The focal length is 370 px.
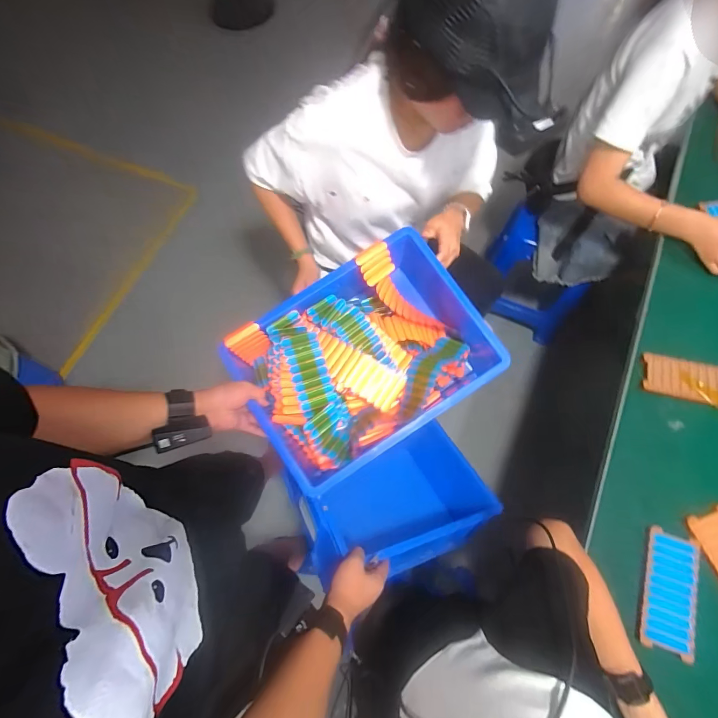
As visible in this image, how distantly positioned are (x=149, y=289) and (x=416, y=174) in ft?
6.558

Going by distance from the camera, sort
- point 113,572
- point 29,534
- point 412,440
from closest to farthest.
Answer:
1. point 29,534
2. point 113,572
3. point 412,440

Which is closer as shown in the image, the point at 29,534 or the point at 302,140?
the point at 29,534

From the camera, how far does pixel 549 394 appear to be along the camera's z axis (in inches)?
60.21

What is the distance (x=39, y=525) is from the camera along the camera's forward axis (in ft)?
0.890

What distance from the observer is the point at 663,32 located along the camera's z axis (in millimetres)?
683

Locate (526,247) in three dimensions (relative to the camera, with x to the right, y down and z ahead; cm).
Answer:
(54.3, -36.1, 120.7)

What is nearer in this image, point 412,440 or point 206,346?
point 412,440

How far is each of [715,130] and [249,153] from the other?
3.591ft

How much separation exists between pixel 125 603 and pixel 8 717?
102 millimetres

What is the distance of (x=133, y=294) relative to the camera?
2194 mm

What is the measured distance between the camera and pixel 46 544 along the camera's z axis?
10.61 inches

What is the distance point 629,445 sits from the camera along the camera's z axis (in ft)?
2.400

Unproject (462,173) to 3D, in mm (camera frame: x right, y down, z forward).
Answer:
(229, -410, 820)

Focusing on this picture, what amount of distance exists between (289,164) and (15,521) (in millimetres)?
662

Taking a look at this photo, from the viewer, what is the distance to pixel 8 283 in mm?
2099

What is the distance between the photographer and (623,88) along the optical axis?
720 mm

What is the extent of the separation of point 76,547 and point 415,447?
2.744ft

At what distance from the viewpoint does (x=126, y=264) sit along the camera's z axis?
2.231 metres

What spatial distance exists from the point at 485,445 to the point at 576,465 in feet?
1.149

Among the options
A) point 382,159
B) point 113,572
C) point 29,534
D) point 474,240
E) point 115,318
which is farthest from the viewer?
point 115,318

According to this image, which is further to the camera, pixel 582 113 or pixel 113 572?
pixel 582 113

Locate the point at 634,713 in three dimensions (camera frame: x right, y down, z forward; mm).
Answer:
(392, 504, 528)
